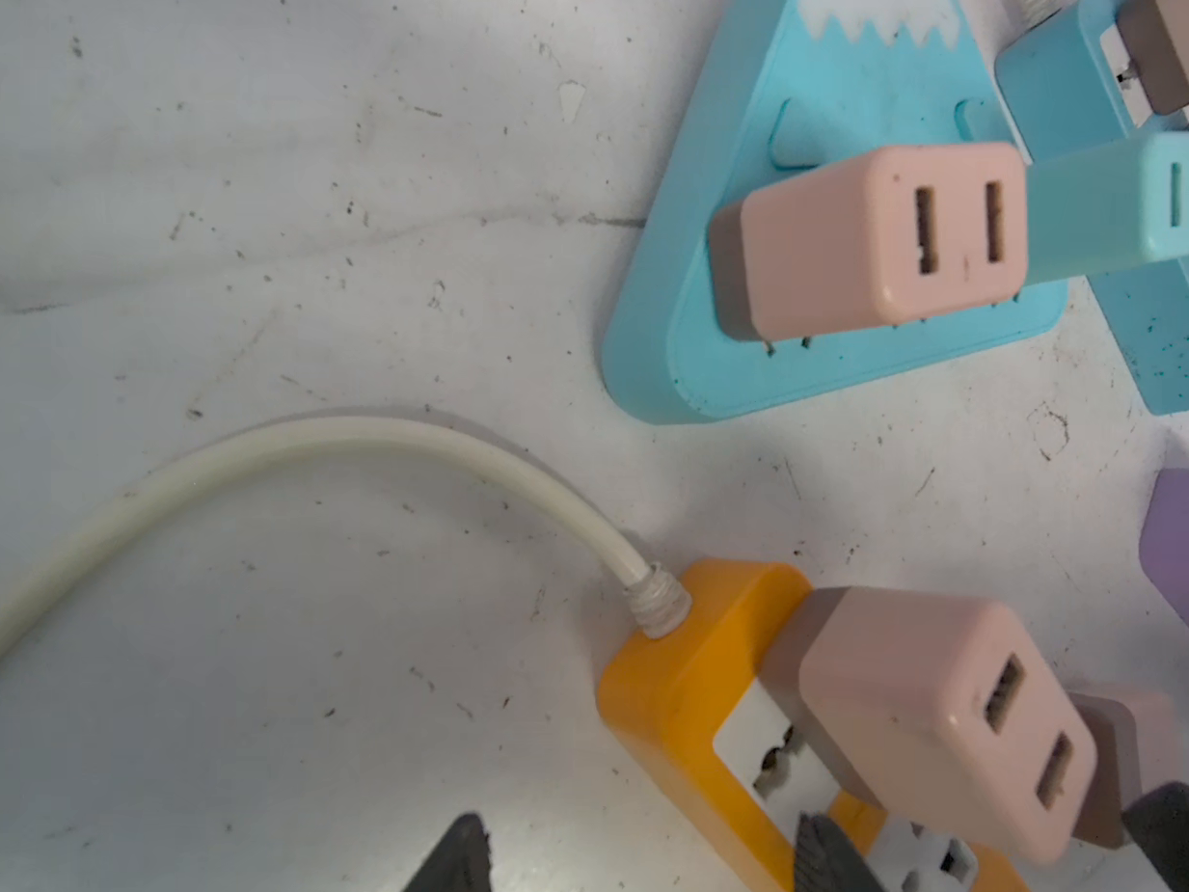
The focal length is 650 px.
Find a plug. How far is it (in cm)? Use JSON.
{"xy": [890, 238], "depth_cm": 10.0}
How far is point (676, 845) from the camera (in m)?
0.161
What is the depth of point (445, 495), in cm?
14.3
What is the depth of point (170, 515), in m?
0.120
